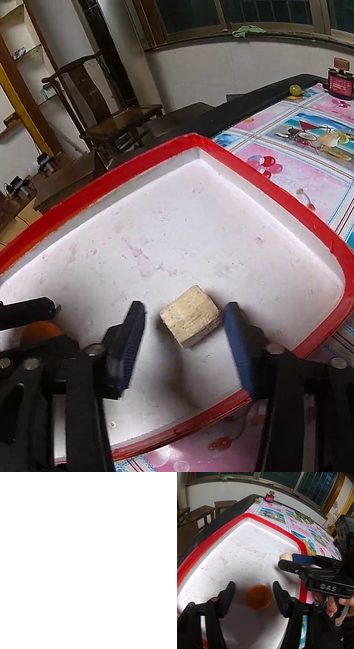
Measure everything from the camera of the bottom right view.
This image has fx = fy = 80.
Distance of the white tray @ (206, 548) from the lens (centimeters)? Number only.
12.3

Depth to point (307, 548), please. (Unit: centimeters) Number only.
29.0

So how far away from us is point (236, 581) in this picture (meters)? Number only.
0.130

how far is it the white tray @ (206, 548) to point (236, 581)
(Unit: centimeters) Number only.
8.2

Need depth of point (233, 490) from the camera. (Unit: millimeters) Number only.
898

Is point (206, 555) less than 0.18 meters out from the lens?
yes

